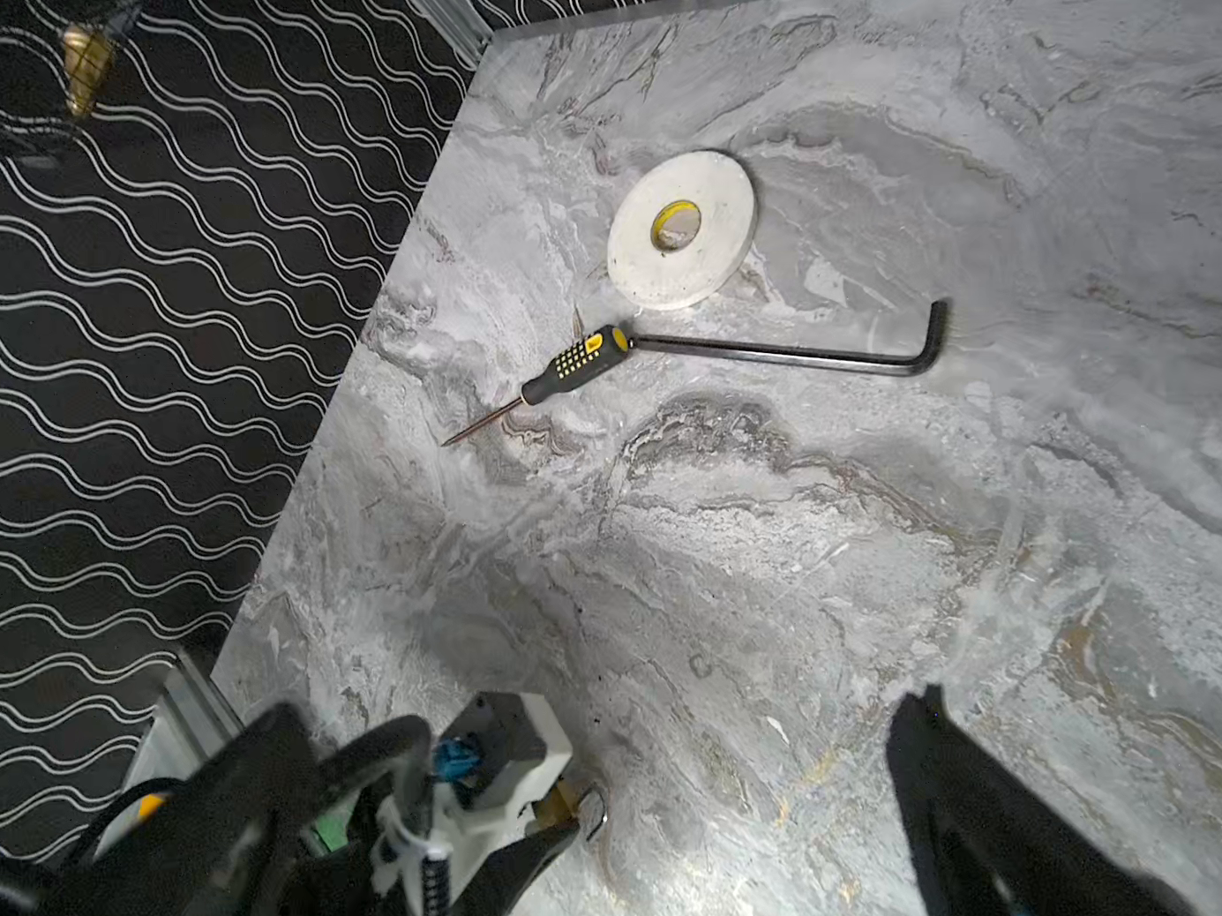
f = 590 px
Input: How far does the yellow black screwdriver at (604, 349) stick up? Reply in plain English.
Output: The yellow black screwdriver at (604, 349) stands 28 mm high.
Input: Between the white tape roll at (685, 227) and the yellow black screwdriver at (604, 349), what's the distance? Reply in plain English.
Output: The straight-line distance between the white tape roll at (685, 227) and the yellow black screwdriver at (604, 349) is 109 mm.
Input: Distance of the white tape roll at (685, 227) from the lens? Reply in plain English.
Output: The camera is separated from the white tape roll at (685, 227) by 444 mm.
